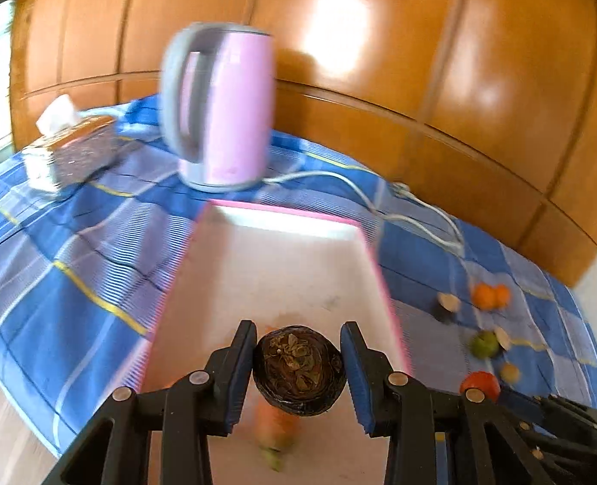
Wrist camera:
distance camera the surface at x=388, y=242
About 14.1 in.
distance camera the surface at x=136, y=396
About 2.5 in.
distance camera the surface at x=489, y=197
About 19.0 in.
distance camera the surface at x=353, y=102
About 18.2 in.
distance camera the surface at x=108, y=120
About 13.8 in.
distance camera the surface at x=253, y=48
About 10.5 in.
